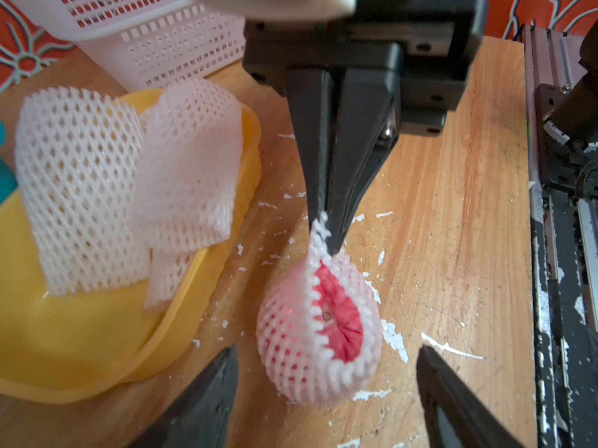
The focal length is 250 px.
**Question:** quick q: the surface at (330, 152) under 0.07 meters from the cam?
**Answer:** Nope

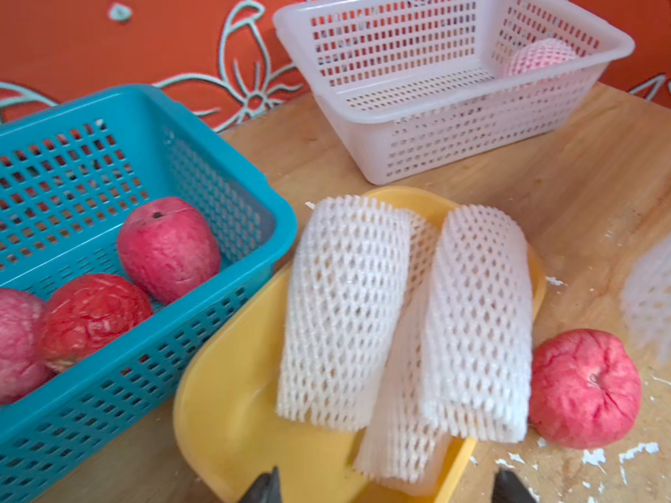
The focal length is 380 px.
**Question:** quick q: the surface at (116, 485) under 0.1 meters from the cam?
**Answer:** Nope

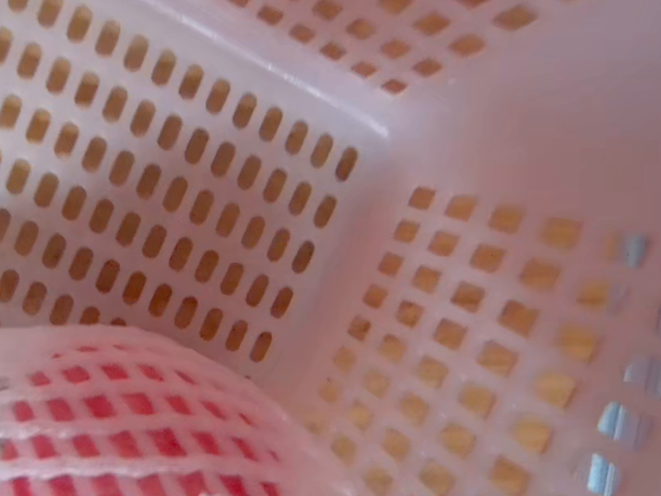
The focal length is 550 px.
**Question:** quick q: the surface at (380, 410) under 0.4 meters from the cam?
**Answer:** Yep

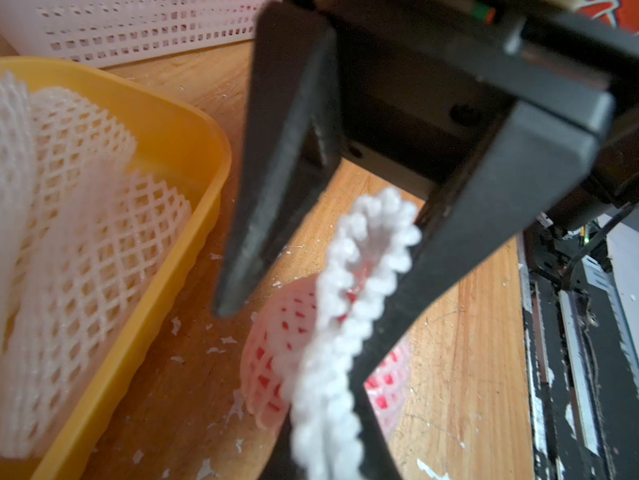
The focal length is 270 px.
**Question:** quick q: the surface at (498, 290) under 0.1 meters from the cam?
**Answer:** Nope

